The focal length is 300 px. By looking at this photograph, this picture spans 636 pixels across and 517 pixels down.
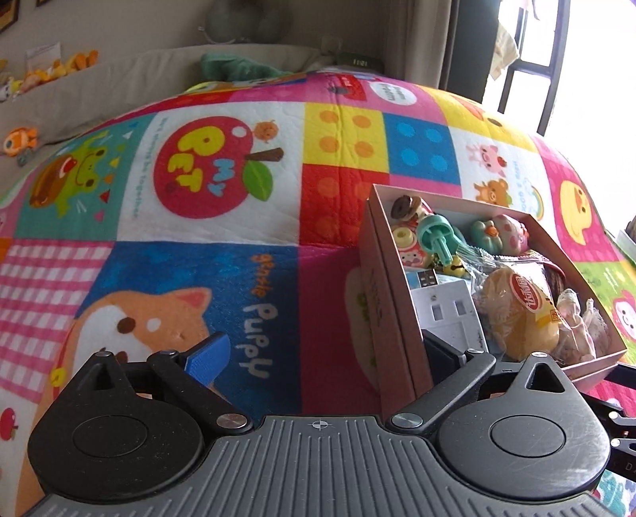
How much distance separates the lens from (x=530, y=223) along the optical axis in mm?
261

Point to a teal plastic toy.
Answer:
(437, 235)

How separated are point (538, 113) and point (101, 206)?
2.987 m

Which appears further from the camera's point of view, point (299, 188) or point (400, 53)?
point (400, 53)

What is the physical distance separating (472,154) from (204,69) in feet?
2.623

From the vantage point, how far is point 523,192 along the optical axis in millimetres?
352

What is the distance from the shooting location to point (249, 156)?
301 mm

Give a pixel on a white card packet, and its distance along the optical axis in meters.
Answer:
(445,310), 0.161 meters

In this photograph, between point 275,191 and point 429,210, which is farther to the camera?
point 275,191

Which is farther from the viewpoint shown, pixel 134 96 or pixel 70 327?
pixel 134 96

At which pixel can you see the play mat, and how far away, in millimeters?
[223,131], 304 millimeters

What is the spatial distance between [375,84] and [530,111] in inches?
105.31

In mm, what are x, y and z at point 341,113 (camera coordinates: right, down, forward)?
(28, -183, 332)

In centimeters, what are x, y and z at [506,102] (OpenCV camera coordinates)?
(191.7, -163.6, 225.8)

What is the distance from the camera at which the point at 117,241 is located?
0.865ft

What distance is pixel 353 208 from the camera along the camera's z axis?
309 mm

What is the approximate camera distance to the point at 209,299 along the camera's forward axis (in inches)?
8.77

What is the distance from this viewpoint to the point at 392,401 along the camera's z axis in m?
0.147

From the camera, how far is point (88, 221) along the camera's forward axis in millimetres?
261
